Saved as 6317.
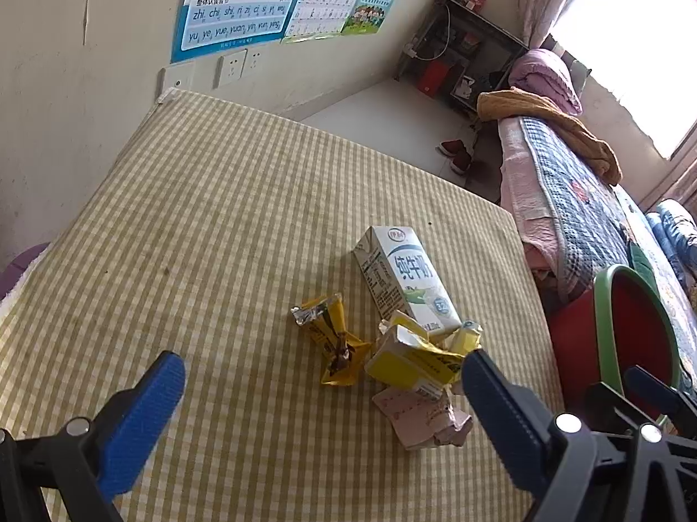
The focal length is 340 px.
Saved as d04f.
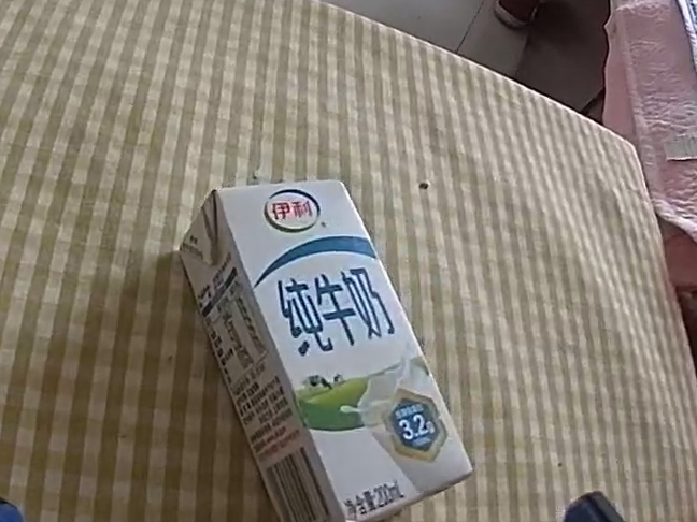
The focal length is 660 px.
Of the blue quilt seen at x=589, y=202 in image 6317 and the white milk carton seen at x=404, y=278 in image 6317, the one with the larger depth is the blue quilt.
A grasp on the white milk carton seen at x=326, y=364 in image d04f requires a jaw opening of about 6 cm.
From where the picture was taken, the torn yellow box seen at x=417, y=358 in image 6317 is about 22 cm away.
